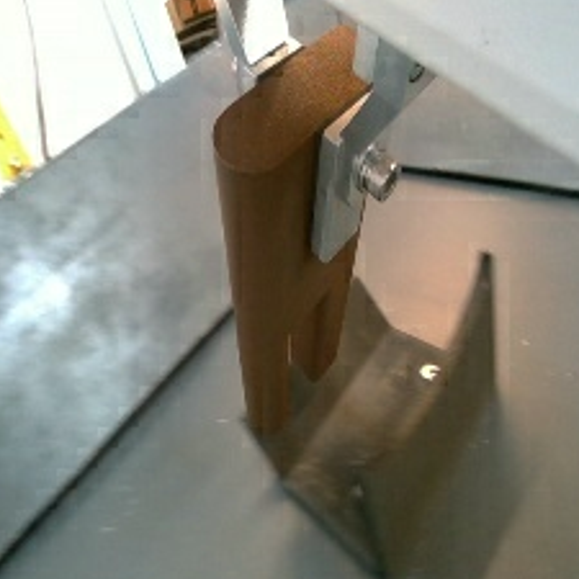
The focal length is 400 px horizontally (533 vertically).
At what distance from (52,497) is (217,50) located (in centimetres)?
39.3

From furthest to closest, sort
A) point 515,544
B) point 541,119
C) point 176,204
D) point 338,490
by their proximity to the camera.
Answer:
1. point 176,204
2. point 338,490
3. point 515,544
4. point 541,119

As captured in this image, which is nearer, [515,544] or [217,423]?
[515,544]

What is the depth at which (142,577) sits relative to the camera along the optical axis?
0.25 m

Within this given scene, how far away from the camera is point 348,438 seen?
0.26 meters

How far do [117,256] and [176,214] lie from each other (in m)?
0.07

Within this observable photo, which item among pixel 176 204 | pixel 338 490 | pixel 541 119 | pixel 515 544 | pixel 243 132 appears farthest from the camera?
pixel 176 204

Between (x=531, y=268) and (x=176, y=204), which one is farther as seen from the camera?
(x=176, y=204)

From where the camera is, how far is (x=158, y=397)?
35.3 cm

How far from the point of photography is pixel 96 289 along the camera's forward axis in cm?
35.8

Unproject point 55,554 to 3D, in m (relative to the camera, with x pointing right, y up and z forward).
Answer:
(-0.168, -0.143, 0.281)

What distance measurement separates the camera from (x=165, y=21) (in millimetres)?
490

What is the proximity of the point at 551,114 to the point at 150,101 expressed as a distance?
1.438ft

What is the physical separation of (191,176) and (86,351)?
168mm

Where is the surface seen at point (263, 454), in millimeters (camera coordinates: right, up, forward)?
(-16, -78, 255)

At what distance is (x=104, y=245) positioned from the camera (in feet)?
1.22

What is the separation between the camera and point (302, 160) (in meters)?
0.13

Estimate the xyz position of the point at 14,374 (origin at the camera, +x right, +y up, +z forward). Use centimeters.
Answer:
(-22.6, -5.2, 32.0)

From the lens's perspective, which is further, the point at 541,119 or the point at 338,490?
the point at 338,490

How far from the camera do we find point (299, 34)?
0.52 meters

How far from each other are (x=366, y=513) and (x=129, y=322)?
25.8 centimetres

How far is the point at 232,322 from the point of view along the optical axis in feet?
1.27

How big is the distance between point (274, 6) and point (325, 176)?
49 mm
